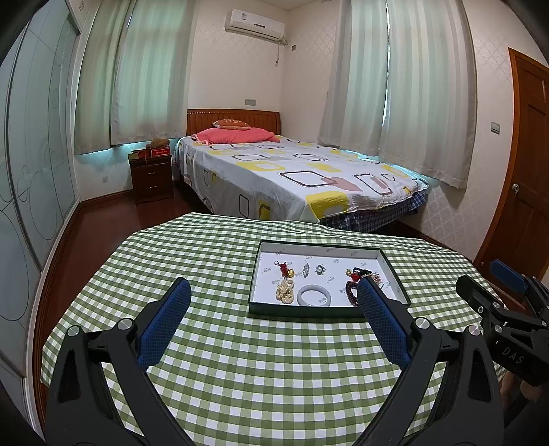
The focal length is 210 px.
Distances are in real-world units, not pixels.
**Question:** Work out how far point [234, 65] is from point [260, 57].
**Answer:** Taking depth into account, point [234, 65] and point [260, 57] are 0.4 m apart.

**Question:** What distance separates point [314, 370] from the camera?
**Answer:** In camera coordinates, point [314, 370] has a depth of 0.3 m.

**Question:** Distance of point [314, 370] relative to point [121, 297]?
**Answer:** The straight-line distance between point [121, 297] and point [314, 370] is 0.4 m.

